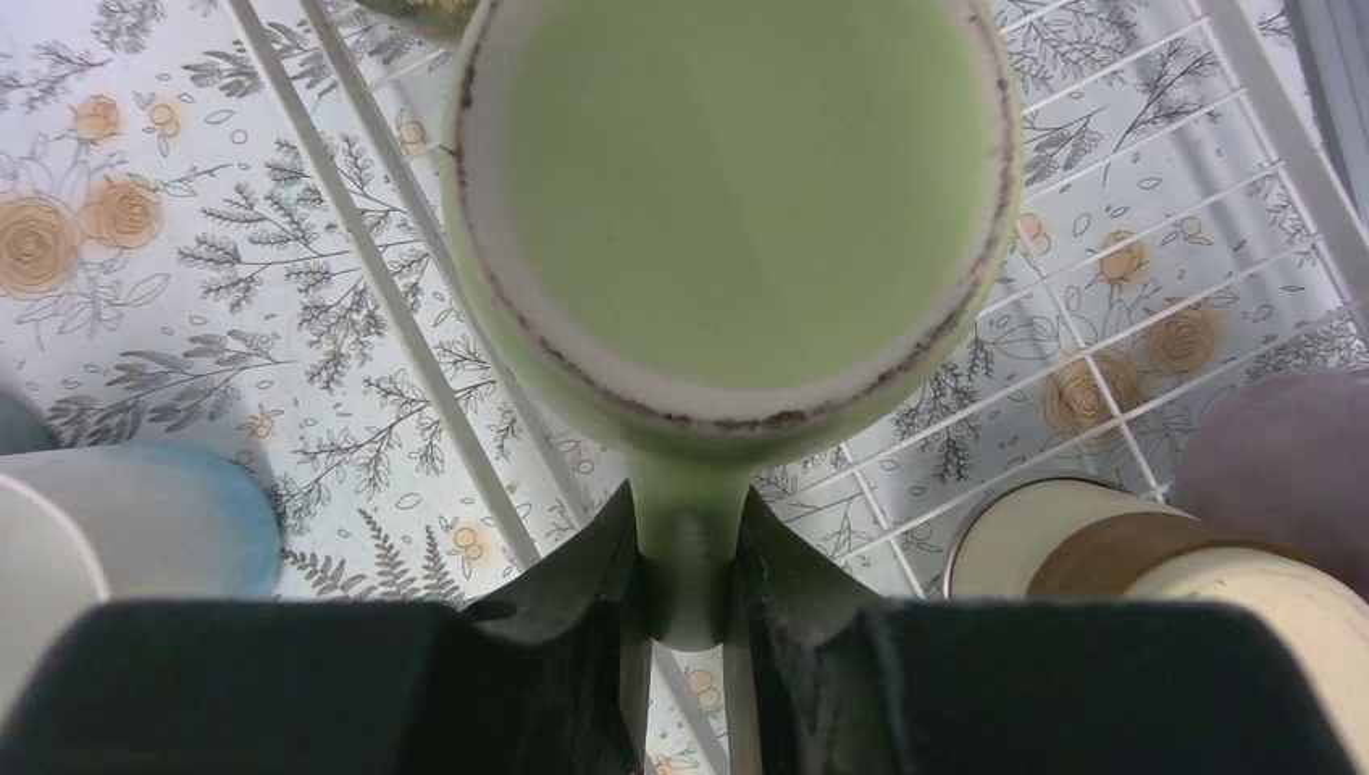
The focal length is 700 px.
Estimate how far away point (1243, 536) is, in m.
0.16
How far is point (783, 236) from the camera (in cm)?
7.4
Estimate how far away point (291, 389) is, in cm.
27.6
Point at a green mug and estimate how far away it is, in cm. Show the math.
Location: (733, 170)
Edge pixels: (481, 325), (967, 325)
Apparent span = 967 − 481 = 486 px
True span ≈ 5.2 cm
Distance from the camera = focal length × true span / apparent span = 700 × 5.2 / 486 = 7.5 cm
